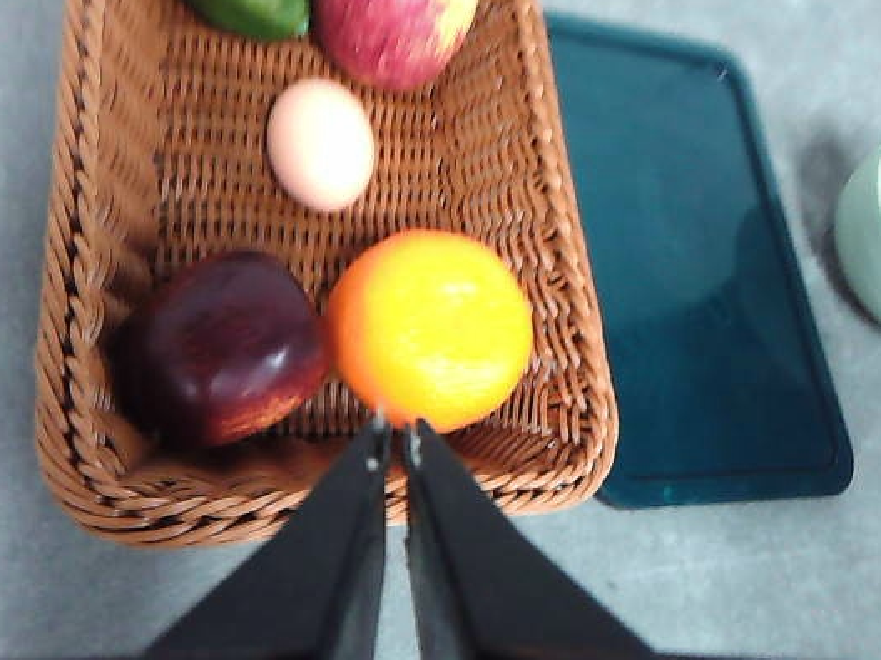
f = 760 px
**Question:** Would the claim 'the orange at column 428, row 313 sits to the left of the dark red apple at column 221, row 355 from the camera's view' be accurate?
**Answer:** No

**Question:** If the orange at column 428, row 313 should be pushed toward the dark red apple, do the fingers go on its right or left side in the camera image?
**Answer:** Right

